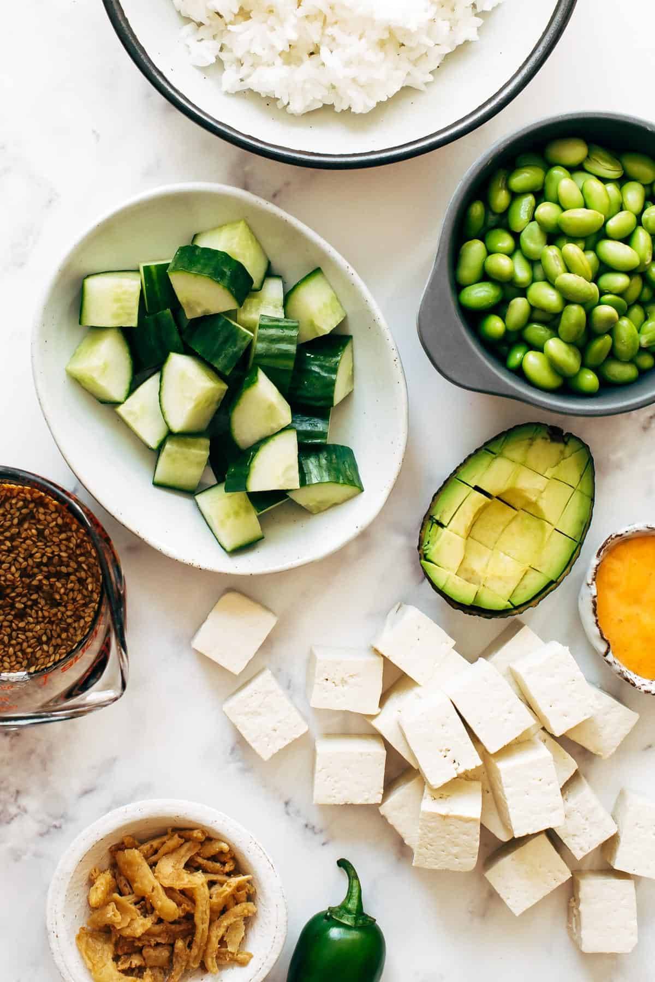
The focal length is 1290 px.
[request] Along the viewing direction, how far away is the avocado half? (Unit: centimetres) Number only.
[reply] 58.4
[request] Compute the depth of the white tofu at x=438, y=740 in camera coordinates. (Unit: centimetres) Number only.
[reply] 59.3
[request] Would you say the point at x=39, y=108 lies more than 30 cm from where the camera is? True or false?
[reply] True.
[request] Given 110 cm, is the tofu cube at x=525, y=788 nearer the camera than that? True or false?
[reply] True.
[request] What distance separates the point at x=558, y=805 from the camera? (Unit: centimetres) Number only.
[reply] 59.7
[request] What's the range from the camera to the diced cucumber at x=207, y=281? (Unit: centimetres) Number only.
[reply] 54.9
